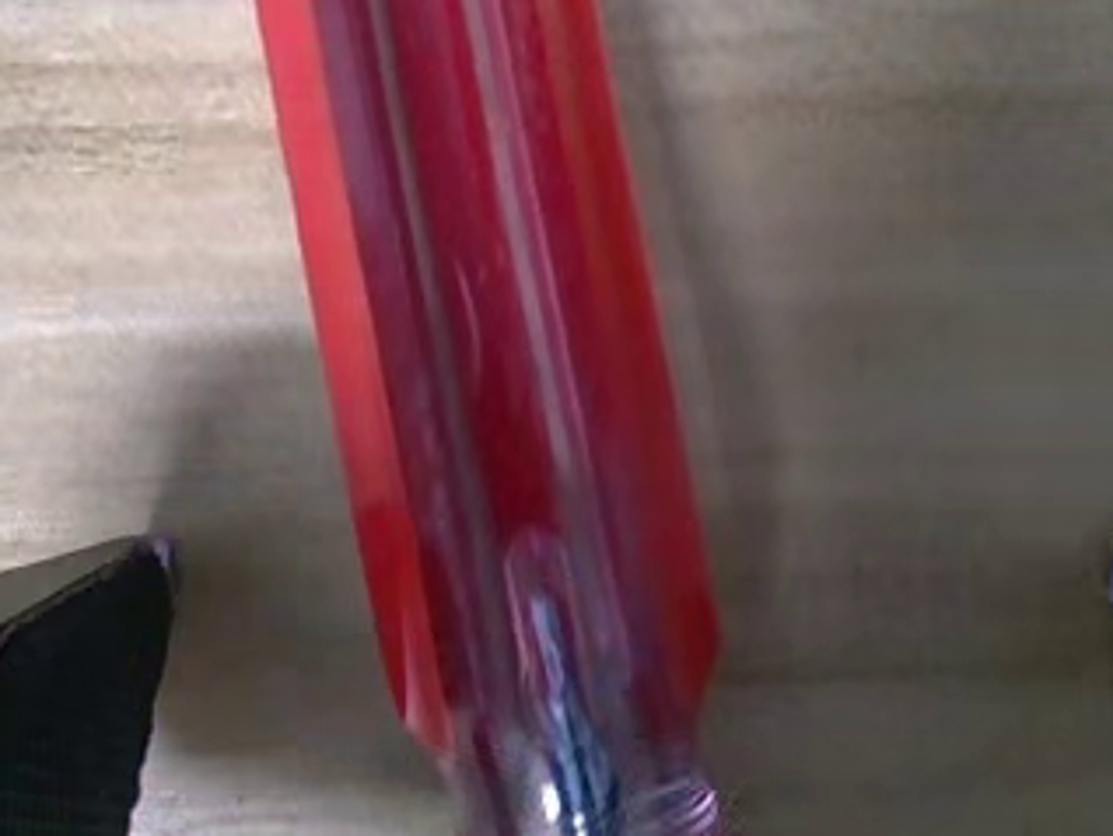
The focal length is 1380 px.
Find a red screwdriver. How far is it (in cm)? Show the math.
Position in the image: (491, 369)
Edges: (366, 569), (695, 505)
Size in pixels = √((695 - 366)² + (569 - 505)²) = 335 px
Actual size ≈ 2.3 cm
Depth = focal length · actual size / size in pixels = 1380 · 2.3 / 335 = 9.5 cm
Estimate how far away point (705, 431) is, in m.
0.11
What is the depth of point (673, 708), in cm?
9.3
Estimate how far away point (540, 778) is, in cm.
9.0
